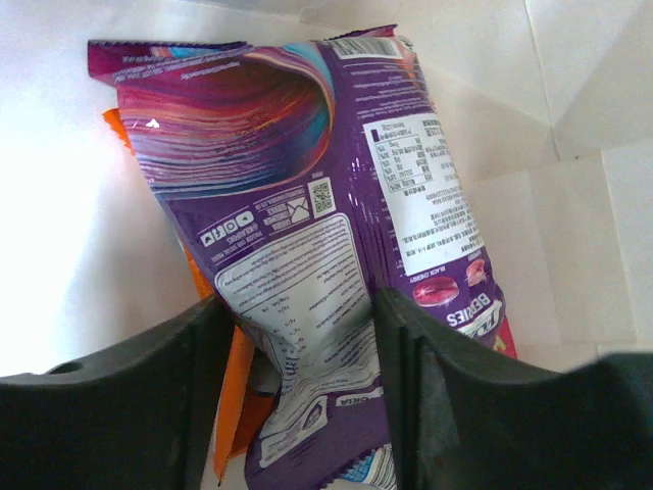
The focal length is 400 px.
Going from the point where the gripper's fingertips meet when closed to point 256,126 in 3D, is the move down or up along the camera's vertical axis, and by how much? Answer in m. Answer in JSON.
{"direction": "up", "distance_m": 0.055}

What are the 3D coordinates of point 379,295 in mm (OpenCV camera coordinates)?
(17, 15, 131)

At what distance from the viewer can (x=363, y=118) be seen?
5.52 inches

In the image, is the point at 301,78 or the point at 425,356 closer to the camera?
the point at 425,356

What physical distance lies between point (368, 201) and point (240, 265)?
0.159 ft

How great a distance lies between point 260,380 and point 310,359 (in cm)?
4.1

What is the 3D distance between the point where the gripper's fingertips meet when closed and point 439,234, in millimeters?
55

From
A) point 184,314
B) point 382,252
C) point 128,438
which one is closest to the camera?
point 128,438

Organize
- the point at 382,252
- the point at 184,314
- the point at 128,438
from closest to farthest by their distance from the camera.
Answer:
1. the point at 128,438
2. the point at 184,314
3. the point at 382,252

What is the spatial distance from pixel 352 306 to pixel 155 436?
7.3 centimetres

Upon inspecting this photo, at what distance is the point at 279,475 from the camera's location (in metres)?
0.13

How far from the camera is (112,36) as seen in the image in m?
0.14

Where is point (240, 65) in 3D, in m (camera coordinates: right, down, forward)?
(-0.027, -0.057, 0.125)

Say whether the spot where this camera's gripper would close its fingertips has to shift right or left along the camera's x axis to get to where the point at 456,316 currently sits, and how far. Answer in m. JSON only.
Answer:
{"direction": "right", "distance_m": 0.056}

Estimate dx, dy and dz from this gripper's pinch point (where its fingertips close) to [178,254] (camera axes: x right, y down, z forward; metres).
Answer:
(-0.049, -0.015, 0.004)

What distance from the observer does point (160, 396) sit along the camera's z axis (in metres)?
0.07

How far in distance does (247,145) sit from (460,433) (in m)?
0.10

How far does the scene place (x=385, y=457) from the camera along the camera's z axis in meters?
0.14

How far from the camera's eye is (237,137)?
4.82 inches

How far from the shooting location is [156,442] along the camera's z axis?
7.0 centimetres

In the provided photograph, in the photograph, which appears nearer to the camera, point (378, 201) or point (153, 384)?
point (153, 384)

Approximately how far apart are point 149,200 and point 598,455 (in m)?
0.15

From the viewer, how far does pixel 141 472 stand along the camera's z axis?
0.07 meters

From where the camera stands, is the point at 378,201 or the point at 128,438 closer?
the point at 128,438

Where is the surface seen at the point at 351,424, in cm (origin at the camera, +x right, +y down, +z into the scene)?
(0.8, 5.7, 13.0)

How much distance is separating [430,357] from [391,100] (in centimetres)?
10.1

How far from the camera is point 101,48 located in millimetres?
140
